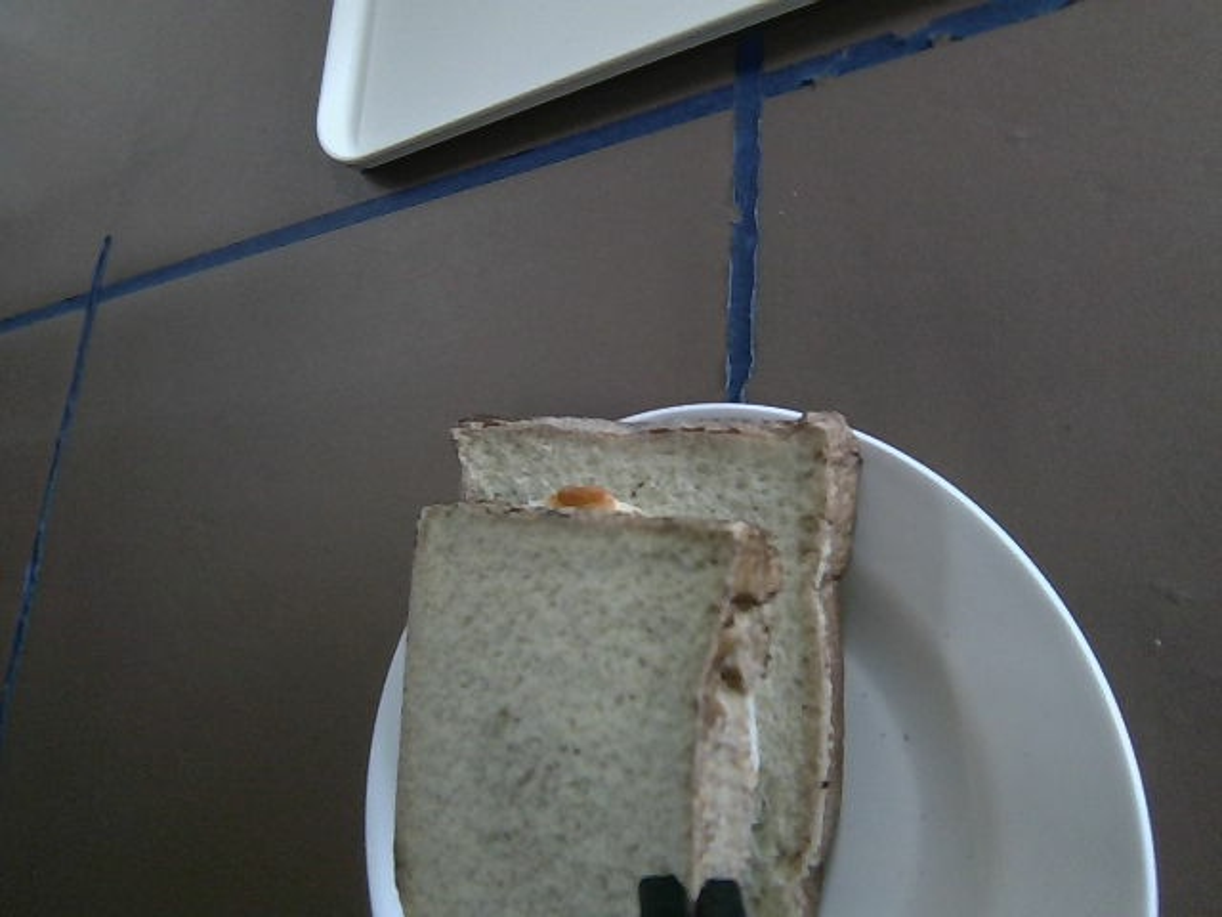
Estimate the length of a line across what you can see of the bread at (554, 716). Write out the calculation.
Real span ≈ 6.3 cm
Edge pixels: (405, 706), (752, 731)
Span in pixels = √((752 − 405)² + (731 − 706)²) = 348 px
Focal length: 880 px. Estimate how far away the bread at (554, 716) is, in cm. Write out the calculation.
Depth = focal length × real span / span in pixels = 880 × 6.3 / 348 = 15.9 cm
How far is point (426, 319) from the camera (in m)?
0.344
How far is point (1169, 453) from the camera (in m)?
0.202
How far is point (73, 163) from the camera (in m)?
0.549
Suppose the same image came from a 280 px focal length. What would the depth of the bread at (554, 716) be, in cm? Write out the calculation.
Depth = focal length × real span / span in pixels = 280 × 6.3 / 348 = 5.1 cm
